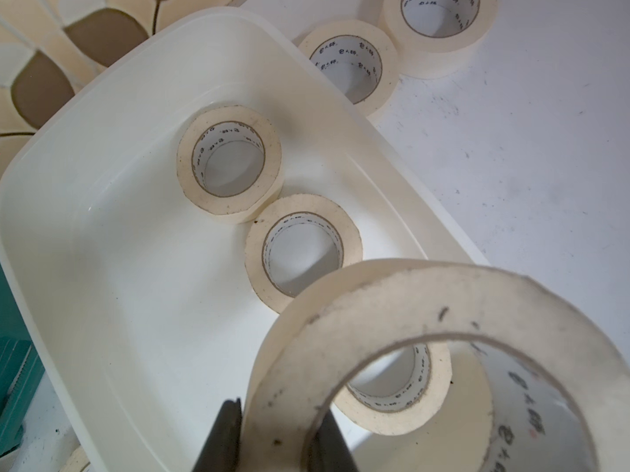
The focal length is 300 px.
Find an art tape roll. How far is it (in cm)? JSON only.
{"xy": [223, 126], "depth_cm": 32.4}
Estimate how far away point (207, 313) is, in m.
0.32
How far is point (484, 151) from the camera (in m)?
0.32
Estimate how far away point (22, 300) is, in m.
0.26
